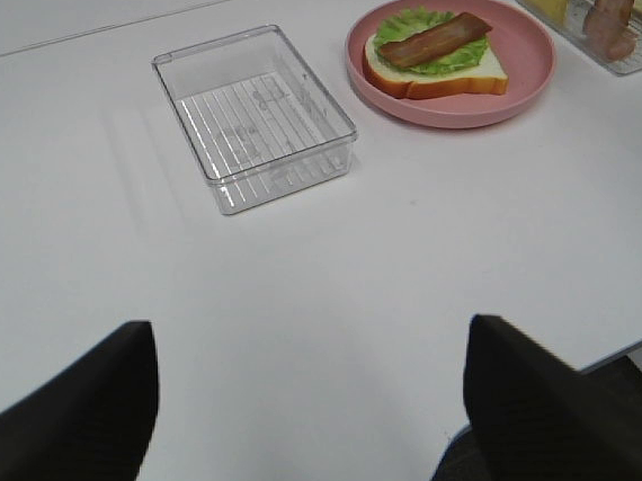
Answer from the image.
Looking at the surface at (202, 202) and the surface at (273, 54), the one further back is the surface at (273, 54).
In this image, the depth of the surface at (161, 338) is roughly 40.0cm.
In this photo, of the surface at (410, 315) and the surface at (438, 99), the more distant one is the surface at (438, 99).
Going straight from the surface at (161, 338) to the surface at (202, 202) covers 13.0cm.
